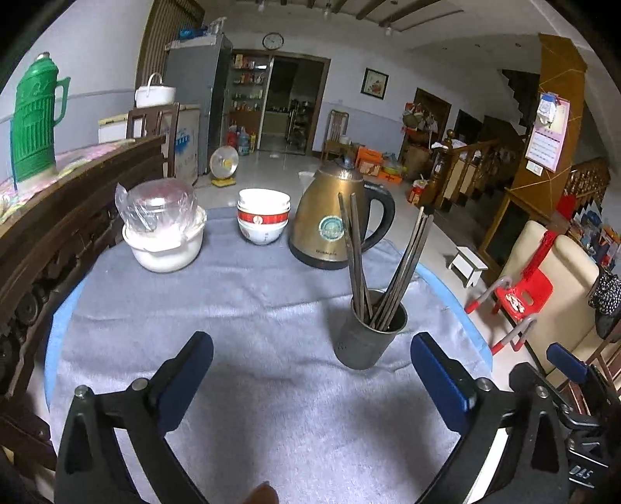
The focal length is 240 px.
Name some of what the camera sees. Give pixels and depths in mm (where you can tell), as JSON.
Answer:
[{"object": "gold kettle", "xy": [334, 217], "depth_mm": 465}, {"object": "plastic-wrapped lid", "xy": [165, 229], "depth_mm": 353}, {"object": "dark grey holder cup", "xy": [365, 341], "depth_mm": 311}, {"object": "red chair", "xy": [520, 295]}, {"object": "dark carved wooden cabinet", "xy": [58, 225]}]

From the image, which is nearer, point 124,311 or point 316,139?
point 124,311

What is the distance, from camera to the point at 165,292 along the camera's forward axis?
39.2 centimetres

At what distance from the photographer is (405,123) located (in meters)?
3.89

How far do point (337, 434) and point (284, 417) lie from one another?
0.07 meters

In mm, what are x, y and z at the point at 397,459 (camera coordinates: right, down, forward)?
(122, 265, 231)

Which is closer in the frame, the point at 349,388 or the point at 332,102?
the point at 349,388

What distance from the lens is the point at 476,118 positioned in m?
3.67

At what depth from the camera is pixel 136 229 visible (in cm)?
35.2

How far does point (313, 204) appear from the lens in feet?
1.58

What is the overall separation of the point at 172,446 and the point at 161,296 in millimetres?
273

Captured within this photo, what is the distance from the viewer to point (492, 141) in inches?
88.63

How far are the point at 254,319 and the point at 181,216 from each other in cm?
21.9

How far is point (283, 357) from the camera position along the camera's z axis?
0.34m

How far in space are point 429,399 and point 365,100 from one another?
15.572 ft

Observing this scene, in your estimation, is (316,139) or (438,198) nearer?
(438,198)

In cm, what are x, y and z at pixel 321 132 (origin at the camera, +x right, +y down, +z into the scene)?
(23.2, -249.6, 395.2)

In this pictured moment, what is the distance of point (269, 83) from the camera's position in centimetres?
346.4
